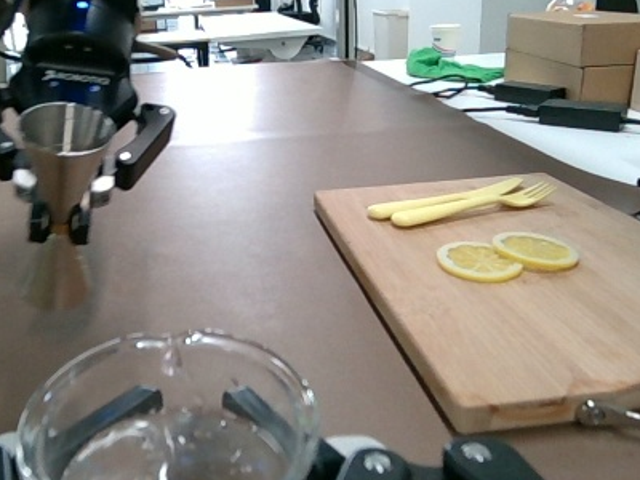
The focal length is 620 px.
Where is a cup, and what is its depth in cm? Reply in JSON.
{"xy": [167, 444], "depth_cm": 13.5}
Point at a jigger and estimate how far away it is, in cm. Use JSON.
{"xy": [64, 164], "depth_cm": 28.9}
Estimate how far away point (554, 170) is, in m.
0.678
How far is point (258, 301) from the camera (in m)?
0.442
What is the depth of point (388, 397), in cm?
33.3
